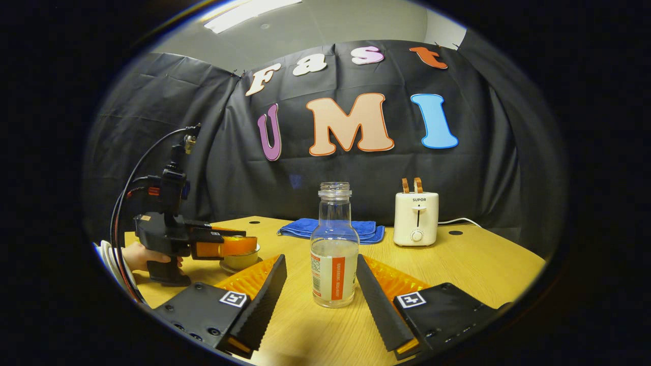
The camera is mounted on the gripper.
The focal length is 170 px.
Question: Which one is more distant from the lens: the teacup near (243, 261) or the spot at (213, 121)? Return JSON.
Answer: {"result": "spot at (213, 121)"}

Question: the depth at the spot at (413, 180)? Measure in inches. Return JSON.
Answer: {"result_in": 21.8}

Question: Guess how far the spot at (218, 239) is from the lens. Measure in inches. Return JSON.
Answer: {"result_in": 8.2}

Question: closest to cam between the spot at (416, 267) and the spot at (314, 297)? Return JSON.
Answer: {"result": "spot at (314, 297)"}

